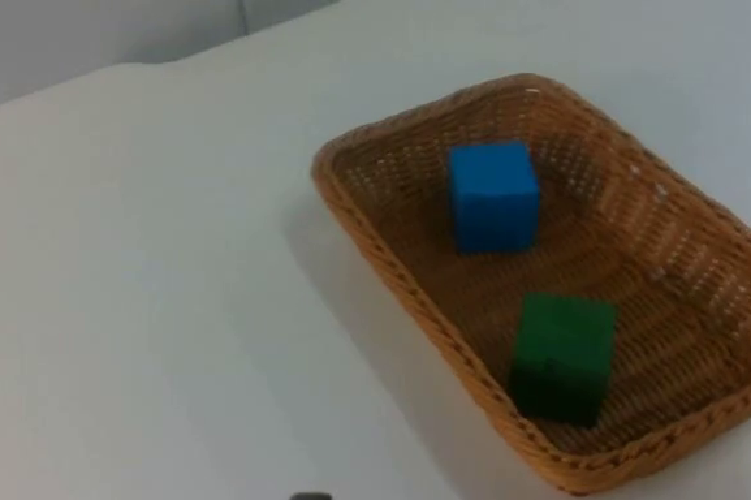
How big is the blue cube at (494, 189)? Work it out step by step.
Real span: about 6.8 cm
Opposite edges: (492, 144), (497, 250)
Span in pixels = sqrt((497 - 492)^2 + (250 - 144)^2) = 106 px
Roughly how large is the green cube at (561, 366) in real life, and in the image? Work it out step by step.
Real span: about 6.7 cm
Opposite edges: (551, 419), (574, 299)
Span in pixels = sqrt((574 - 551)^2 + (419 - 299)^2) = 122 px
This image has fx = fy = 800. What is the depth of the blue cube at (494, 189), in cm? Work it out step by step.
Distance = focal length * real span / span in pixels = 800 * 6.8 / 106 = 51.3 cm
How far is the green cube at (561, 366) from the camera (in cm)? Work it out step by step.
Distance = focal length * real span / span in pixels = 800 * 6.7 / 122 = 43.9 cm
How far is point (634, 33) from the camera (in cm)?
71.3
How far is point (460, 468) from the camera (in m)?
0.442
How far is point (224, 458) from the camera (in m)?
0.453
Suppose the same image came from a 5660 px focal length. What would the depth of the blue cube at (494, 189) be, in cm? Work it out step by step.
Distance = focal length * real span / span in pixels = 5660 * 6.8 / 106 = 363.1 cm
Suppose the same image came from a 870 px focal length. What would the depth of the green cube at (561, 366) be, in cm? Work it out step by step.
Distance = focal length * real span / span in pixels = 870 * 6.7 / 122 = 47.8 cm
